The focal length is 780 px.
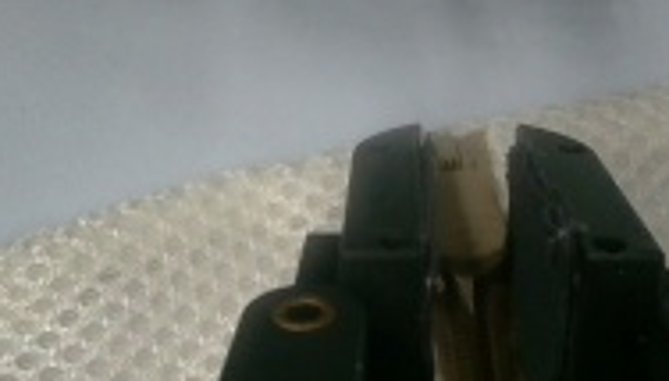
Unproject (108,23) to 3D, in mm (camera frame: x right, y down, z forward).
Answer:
(-43, -32, 150)

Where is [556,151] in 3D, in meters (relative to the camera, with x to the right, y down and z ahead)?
(0.025, -0.004, 0.084)

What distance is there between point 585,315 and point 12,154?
4.35 inches

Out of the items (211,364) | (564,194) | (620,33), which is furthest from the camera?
(620,33)

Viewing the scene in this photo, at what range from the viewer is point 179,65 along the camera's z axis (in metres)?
0.145

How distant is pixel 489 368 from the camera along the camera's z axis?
91 mm

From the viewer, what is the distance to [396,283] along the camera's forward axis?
6.8cm

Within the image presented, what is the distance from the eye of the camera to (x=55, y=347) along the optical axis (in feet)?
0.391

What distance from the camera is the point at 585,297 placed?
0.066 m

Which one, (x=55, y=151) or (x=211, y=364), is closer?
(x=211, y=364)

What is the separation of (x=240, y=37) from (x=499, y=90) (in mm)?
49

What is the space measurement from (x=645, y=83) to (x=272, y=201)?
0.069 metres

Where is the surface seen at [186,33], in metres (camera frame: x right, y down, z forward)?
(-0.027, -0.030, 0.147)

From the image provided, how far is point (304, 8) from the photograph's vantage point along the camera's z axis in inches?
5.75

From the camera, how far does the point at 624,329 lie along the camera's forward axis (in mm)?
66

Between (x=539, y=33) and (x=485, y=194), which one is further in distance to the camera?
(x=539, y=33)

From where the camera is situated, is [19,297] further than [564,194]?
Yes

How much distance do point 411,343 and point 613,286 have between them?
0.018 meters

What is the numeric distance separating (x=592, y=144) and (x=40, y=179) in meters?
0.096

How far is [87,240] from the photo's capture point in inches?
5.04

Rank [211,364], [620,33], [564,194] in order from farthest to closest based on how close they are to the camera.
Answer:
[620,33], [211,364], [564,194]

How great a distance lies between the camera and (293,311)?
0.066 m

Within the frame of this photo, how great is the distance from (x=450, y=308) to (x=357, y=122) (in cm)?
5.2
